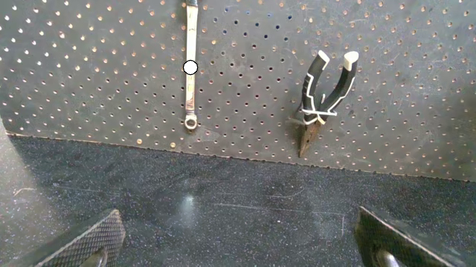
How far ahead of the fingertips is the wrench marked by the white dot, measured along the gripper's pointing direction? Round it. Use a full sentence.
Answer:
Along where the gripper points, the separation between its tips and the wrench marked by the white dot is 25 centimeters.
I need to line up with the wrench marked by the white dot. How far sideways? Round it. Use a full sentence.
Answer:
For the fingers to line up with the wrench marked by the white dot, the hand should shift 7 centimeters left.
